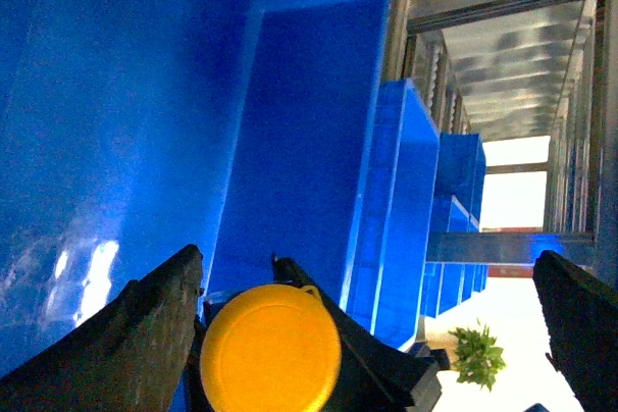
- Is 6 cm more than the distance from the fingertips to the yellow button? Answer in JSON.
- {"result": true}
